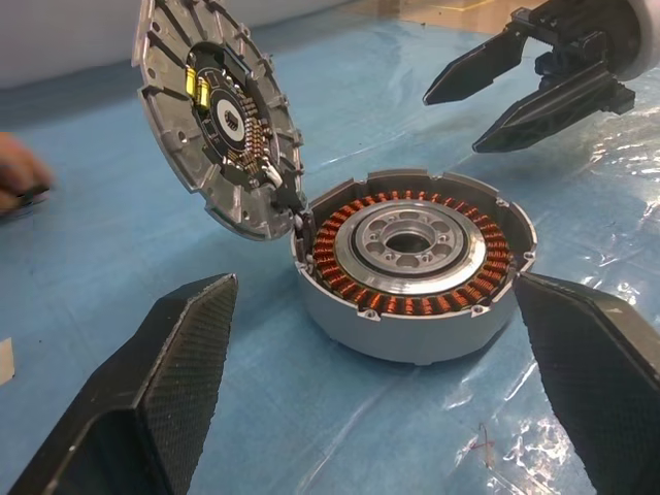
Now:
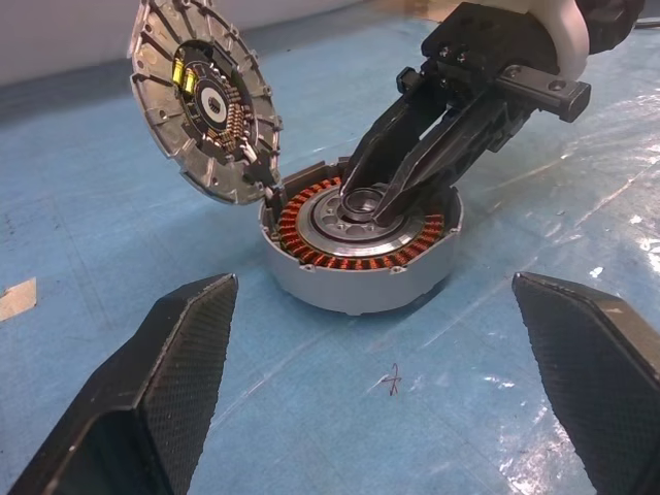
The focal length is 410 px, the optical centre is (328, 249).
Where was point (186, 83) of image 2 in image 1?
[200, 95]
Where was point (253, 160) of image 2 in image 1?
[278, 183]
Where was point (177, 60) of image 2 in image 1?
[188, 67]
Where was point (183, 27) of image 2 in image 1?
[192, 26]
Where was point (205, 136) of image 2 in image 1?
[226, 159]
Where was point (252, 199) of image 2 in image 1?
[282, 231]
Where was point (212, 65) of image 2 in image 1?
[225, 72]
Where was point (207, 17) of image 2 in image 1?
[216, 14]
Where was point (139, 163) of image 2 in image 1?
[123, 188]
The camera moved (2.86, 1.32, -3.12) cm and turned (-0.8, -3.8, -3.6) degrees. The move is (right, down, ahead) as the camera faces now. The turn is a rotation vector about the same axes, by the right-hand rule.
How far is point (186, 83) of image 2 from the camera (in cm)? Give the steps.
Match in image 1: (200, 95)
Lens distortion: small
Without the rotation = (200, 95) rotated by (0.8, 3.8, 3.6) degrees = (239, 84)
Shift in x = 239 - 186 = 53 px
Pixels from centre = 239 - 328 = -89 px
Depth = (focal length × move right - pixels from centre × move ahead) / shift = (410 × 2.86 - (-89) × (-3.12)) / 53 = (1172.6 - 277.68) / 53 = 894.92 / 53 = 16.9 cm
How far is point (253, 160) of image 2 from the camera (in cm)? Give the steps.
Match in image 1: (278, 183)
Lens distortion: small
Without the rotation = (278, 183) rotated by (0.8, 3.8, 3.6) degrees = (310, 175)
Shift in x = 310 - 253 = 57 px
Pixels from centre = 310 - 328 = -18 px
Depth = (focal length × move right - pixels from centre × move ahead) / shift = (410 × 2.86 - (-18) × (-3.12)) / 57 = (1172.6 - 56.16) / 57 = 1116.44 / 57 = 19.6 cm
